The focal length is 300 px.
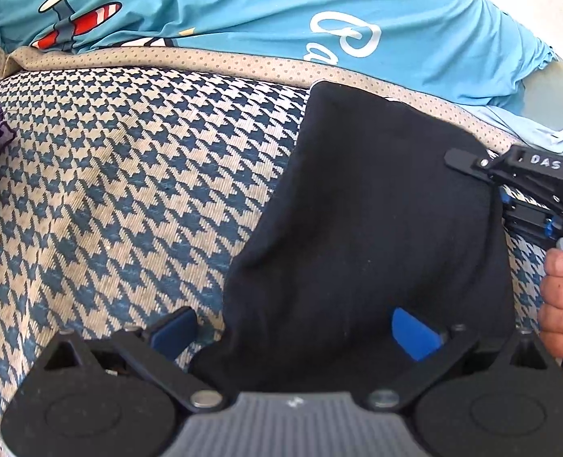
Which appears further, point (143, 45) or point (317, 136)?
point (143, 45)

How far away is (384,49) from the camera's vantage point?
0.922ft

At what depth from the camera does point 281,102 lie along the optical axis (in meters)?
0.267

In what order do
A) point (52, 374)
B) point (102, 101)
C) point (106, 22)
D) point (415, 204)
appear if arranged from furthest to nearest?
point (106, 22), point (102, 101), point (415, 204), point (52, 374)

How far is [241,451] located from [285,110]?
26.3 centimetres

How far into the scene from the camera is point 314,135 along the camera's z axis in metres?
0.187

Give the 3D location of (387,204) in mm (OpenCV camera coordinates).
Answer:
(65, -15, 178)

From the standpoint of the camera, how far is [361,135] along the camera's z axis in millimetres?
210

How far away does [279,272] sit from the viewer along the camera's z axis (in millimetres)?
139

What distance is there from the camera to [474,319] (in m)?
0.165

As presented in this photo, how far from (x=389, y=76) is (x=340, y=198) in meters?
0.218

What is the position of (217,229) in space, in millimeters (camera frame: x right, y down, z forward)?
(-40, 0, 186)

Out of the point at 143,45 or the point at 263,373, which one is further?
the point at 143,45

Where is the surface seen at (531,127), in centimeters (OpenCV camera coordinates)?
(33.7, -14.3, 28.8)

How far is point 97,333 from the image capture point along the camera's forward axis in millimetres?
137

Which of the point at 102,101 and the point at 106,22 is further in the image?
the point at 106,22

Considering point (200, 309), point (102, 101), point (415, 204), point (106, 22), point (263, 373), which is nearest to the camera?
point (263, 373)

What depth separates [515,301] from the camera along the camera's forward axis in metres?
0.192

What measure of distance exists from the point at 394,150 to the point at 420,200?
5.2cm

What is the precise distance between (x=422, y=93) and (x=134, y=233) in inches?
12.73

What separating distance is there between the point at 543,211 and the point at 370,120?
17.2 centimetres

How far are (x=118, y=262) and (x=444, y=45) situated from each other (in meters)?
0.381

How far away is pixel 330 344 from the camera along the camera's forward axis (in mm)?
136
